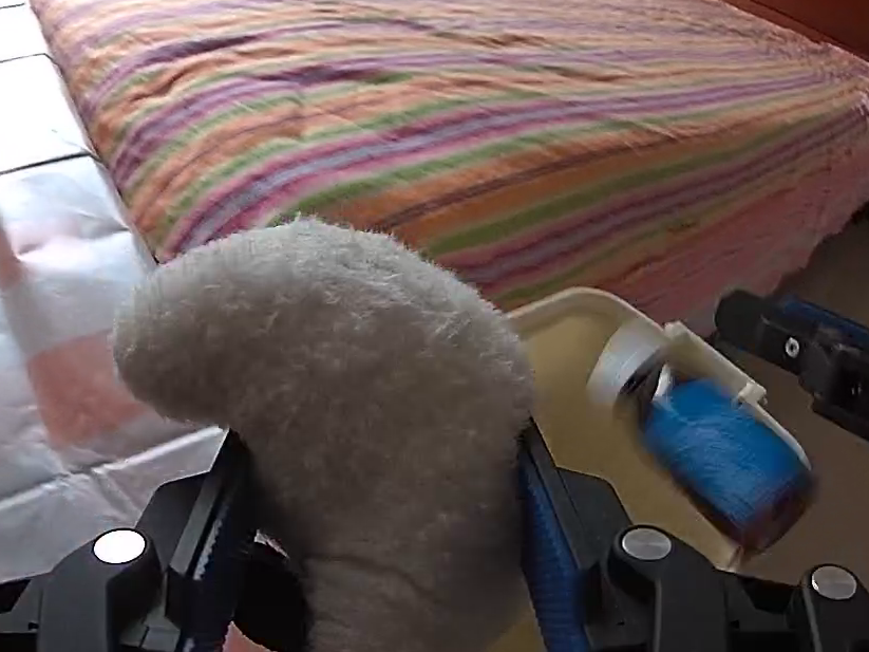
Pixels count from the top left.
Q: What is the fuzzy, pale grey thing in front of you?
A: It looks like a soft plush object, perhaps a stuffed toy.
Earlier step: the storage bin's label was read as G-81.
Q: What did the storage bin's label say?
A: G-81
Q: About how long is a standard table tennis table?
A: About 2.74 metres (9 feet).
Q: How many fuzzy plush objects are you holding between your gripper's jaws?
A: Just one.
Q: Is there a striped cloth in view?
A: Yes, there is.
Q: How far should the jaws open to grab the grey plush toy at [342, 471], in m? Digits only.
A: 0.054
